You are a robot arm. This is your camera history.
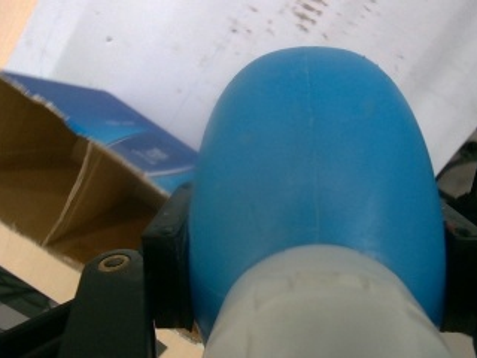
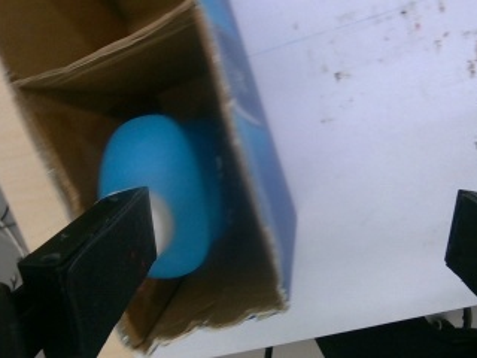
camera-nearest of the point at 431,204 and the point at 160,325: the point at 160,325
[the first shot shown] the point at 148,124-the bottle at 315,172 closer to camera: the bottle at 315,172
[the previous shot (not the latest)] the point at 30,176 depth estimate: 13.0 in
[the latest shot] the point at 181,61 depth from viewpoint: 8.3 in
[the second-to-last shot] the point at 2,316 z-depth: 54.2 in
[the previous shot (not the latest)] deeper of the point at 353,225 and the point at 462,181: the point at 462,181
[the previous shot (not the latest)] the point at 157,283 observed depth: 3.1 in
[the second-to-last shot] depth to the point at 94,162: 9.8 in
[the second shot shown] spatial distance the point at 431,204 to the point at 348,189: 3.3 in
